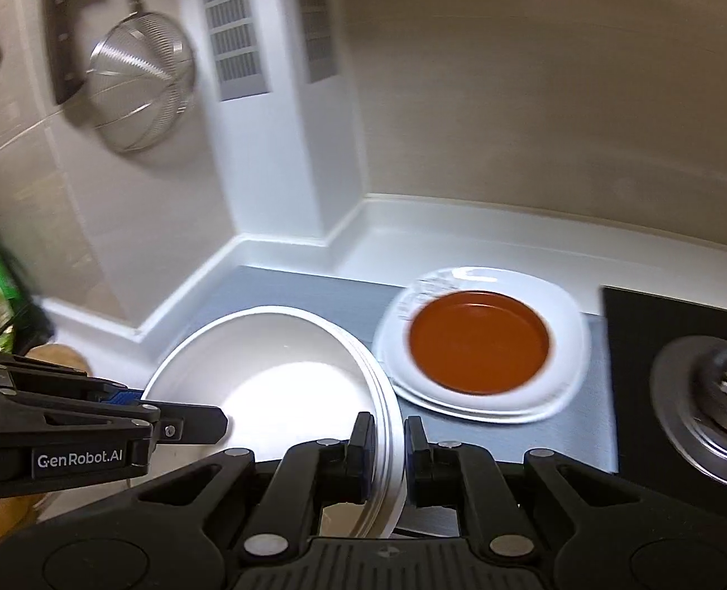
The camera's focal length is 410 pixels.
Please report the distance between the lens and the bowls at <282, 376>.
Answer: About 17.7 centimetres.
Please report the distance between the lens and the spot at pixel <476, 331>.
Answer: About 43.1 centimetres.
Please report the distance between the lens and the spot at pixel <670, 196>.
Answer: About 46.1 centimetres.
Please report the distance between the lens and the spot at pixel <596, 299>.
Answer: About 47.8 centimetres.
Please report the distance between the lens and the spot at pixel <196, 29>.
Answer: About 43.0 centimetres.
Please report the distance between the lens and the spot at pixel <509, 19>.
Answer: About 42.7 centimetres.
